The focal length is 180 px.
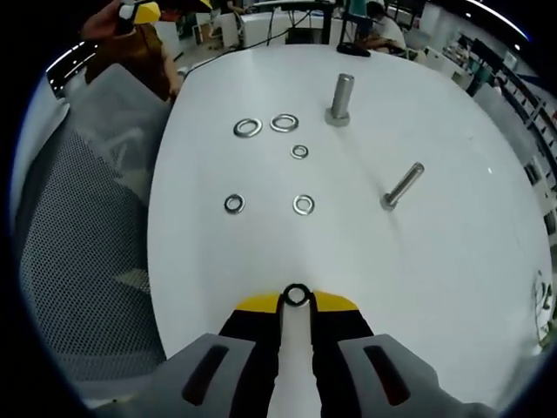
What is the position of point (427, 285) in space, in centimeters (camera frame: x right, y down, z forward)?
(13.4, 7.0, 12.5)

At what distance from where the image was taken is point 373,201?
16.1 centimetres

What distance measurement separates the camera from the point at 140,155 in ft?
0.66

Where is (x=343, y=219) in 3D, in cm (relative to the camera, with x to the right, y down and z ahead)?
(5.0, 0.7, 15.4)

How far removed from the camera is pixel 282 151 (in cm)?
18.6

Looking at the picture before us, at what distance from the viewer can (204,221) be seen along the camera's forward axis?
0.505ft

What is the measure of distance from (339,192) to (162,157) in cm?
21.5

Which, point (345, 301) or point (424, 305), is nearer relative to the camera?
point (345, 301)

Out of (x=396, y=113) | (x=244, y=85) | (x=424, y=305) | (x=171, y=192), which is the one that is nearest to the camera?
(x=424, y=305)

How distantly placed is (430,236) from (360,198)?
0.288ft

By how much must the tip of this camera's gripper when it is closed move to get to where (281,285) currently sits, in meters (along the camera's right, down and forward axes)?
(-0.007, -0.006, 0.007)

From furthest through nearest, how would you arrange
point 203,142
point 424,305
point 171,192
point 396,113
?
point 396,113 → point 203,142 → point 171,192 → point 424,305

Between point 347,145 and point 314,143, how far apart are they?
0.04m

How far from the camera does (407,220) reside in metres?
0.15

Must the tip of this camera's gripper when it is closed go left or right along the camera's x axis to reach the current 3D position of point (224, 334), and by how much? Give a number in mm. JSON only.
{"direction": "left", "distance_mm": 30}

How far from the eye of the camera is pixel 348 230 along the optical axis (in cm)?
15.0

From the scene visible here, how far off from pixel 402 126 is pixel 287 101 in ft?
0.57

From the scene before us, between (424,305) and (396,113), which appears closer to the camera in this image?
(424,305)

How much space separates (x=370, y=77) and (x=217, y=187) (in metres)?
0.38

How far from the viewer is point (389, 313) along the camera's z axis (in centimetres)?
11.8

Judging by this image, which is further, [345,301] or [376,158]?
[376,158]

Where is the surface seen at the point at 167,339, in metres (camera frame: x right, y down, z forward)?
(-0.104, 0.113, 0.108)

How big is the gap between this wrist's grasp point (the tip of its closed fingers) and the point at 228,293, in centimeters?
4.8

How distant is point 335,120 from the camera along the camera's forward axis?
19.9 cm

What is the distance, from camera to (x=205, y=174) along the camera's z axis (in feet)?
0.57

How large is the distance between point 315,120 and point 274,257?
0.17 m

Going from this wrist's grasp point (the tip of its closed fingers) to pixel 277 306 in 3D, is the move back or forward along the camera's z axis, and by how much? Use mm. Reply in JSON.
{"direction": "back", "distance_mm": 37}
